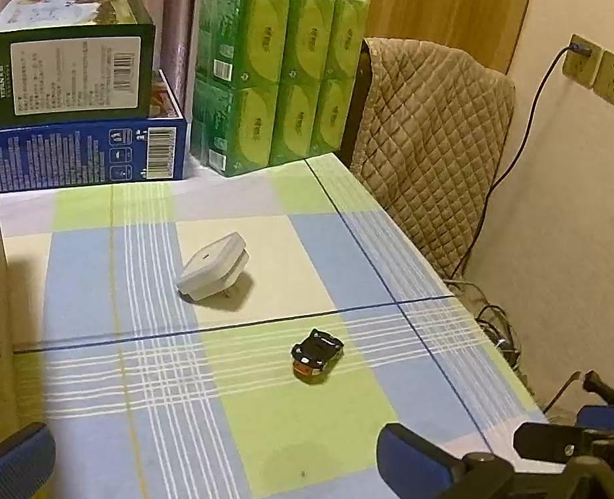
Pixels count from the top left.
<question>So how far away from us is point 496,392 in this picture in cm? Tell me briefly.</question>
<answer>Approximately 46.3 centimetres.</answer>
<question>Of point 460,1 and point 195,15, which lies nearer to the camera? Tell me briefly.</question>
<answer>That's point 460,1.</answer>
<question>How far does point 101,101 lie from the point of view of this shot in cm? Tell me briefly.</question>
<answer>53.5 centimetres.</answer>
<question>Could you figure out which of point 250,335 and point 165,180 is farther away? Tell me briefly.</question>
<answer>Point 165,180 is further away.</answer>
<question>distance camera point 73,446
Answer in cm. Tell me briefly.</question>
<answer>About 31.5 centimetres.</answer>
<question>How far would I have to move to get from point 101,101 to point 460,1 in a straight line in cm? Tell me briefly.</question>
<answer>Estimated: 71.1 centimetres.</answer>
